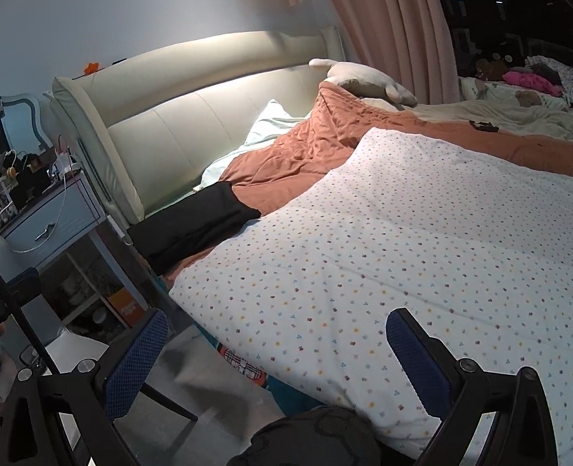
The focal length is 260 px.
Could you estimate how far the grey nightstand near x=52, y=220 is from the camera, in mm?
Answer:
Roughly 590mm.
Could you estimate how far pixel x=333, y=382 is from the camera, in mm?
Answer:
Roughly 310mm.
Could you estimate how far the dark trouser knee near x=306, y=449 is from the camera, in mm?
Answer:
Roughly 229mm.
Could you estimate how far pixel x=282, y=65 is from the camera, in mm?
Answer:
Roughly 1497mm.
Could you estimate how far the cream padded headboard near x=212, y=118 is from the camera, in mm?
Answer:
Roughly 1206mm.
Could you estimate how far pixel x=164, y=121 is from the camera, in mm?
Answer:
Roughly 1042mm.
